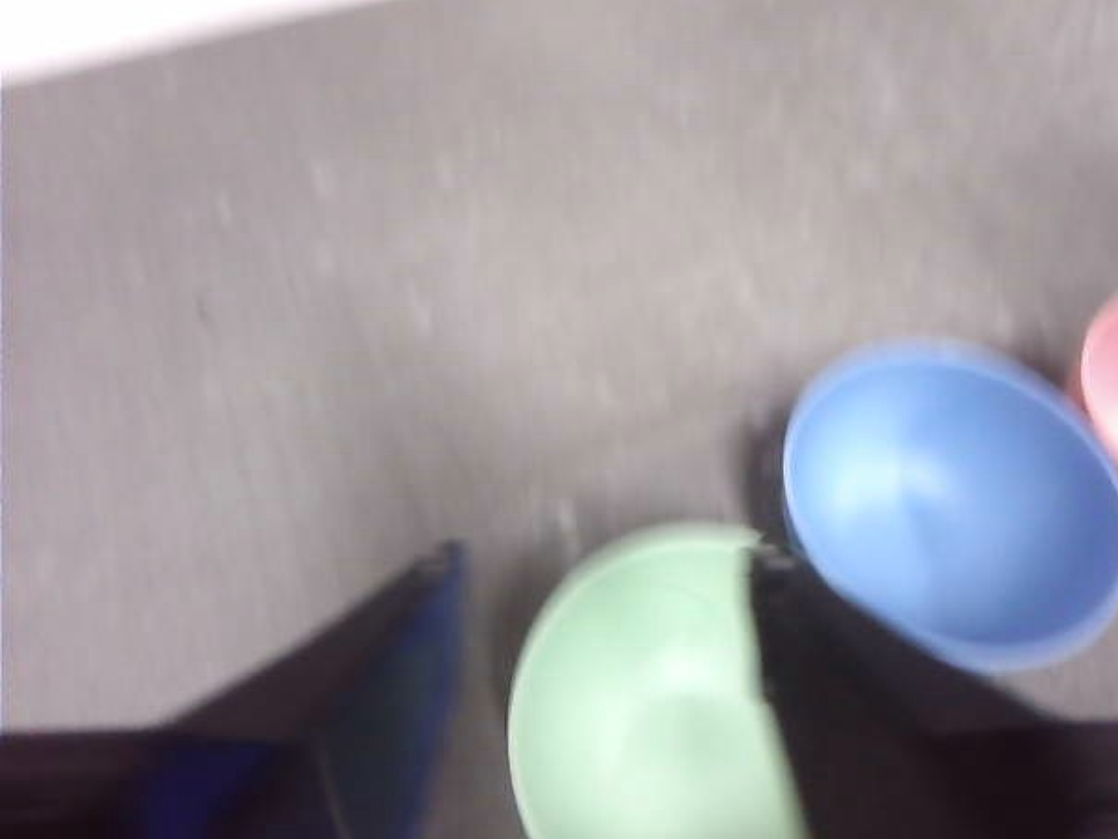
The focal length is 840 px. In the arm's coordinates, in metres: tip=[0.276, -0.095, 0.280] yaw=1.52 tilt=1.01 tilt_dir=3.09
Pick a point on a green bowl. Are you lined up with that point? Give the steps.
Green bowl: pixel (649, 693)
Spot straight below the gripper: below the picture
Gap right in the picture ≈ 0.021 m
Gap up in the picture ≈ 0.065 m
Picture right, in the arm's axes = (cos(yaw), sin(yaw)) = (cos(1.52), sin(1.52)) = (0.051, 0.999)
Picture up, in the arm's axes = (-sin(yaw), cos(yaw)) = (-0.999, 0.051)
Move = gap right * picture right + gap up * picture up = 0.021 * (0.051, 0.999) + 0.065 * (-0.999, 0.051) = (-0.064, 0.024) m
Target = tip + move = (0.276, -0.095) + (-0.064, 0.024) = (0.212, -0.071) m
Distance to move = sqrt((-0.064)^2 + 0.024^2) = 0.068 m
Lined up (within 0.02 m)? 0.068 >= 0.02, so no
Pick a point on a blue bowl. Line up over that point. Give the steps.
Blue bowl: pixel (952, 498)
Spot straight below the gripper: below the picture
Gap right in the picture ≈ 0.182 m
Gap up in the picture ≈ 0.165 m
Picture right, in the arm's axes = (cos(yaw), sin(yaw)) = (cos(1.52), sin(1.52)) = (0.051, 0.999)
Picture up, in the arm's axes = (-sin(yaw), cos(yaw)) = (-0.999, 0.051)
Move = gap right * picture right + gap up * picture up = 0.182 * (0.051, 0.999) + 0.165 * (-0.999, 0.051) = (-0.156, 0.190) m
Target = tip + move = (0.276, -0.095) + (-0.156, 0.190) = (0.120, 0.095) m
Distance to move = sqrt((-0.156)^2 + 0.190^2) = 0.246 m
Lined up to begin with (within 0.02 m)? 0.246 >= 0.02, so no
